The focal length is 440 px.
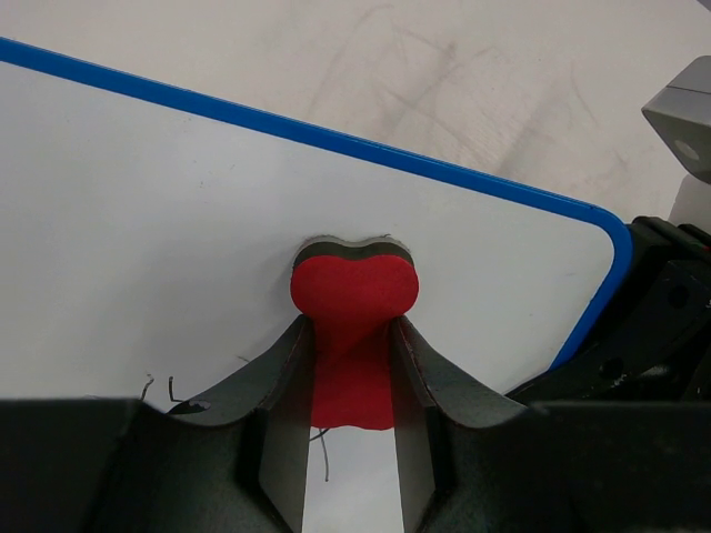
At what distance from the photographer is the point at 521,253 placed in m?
0.14

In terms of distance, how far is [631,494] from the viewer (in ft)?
0.10

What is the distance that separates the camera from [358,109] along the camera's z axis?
0.29m

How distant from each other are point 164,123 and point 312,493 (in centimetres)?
17.1

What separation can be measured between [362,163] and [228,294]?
0.07 metres

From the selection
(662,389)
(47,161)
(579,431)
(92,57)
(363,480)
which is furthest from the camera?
(92,57)

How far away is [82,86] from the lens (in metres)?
0.12

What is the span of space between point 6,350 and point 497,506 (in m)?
0.19

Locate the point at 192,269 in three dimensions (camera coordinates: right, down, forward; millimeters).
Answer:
(-55, -1, 146)

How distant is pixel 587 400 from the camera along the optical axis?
0.16 meters

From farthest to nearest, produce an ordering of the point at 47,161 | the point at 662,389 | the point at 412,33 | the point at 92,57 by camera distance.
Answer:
the point at 412,33 > the point at 92,57 > the point at 662,389 > the point at 47,161

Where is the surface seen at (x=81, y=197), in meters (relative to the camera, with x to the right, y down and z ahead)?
(-0.085, -0.023, 0.132)

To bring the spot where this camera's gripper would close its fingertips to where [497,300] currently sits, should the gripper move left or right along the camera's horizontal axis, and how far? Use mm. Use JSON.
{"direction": "right", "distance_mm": 51}

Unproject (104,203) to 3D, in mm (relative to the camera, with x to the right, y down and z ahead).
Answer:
(-78, -21, 133)

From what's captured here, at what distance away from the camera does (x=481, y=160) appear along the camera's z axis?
0.30m

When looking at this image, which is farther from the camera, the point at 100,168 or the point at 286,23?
the point at 286,23

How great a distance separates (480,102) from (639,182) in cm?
13.6

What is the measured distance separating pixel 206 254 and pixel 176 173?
28mm

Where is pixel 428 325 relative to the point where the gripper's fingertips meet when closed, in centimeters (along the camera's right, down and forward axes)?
(2.7, 0.2, 0.9)

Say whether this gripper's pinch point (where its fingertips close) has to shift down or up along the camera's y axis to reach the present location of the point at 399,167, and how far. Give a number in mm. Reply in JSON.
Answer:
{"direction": "up", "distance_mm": 49}

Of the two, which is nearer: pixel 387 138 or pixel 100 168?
pixel 100 168

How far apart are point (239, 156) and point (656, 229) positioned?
15.4 centimetres

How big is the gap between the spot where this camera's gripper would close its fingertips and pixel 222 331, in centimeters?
4.9

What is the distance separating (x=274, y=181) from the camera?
0.432ft

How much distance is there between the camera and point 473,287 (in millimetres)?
151

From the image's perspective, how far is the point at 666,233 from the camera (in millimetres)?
160

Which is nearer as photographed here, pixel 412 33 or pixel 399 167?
pixel 399 167
